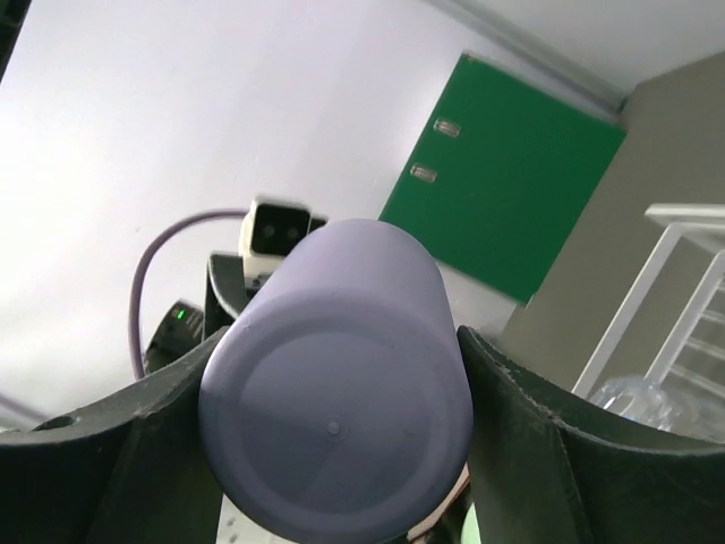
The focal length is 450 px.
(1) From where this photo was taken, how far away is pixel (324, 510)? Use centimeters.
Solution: 10.0
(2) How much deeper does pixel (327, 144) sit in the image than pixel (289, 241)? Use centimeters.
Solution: 44.0
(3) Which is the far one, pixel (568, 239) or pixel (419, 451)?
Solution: pixel (568, 239)
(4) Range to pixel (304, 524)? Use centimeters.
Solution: 10.0
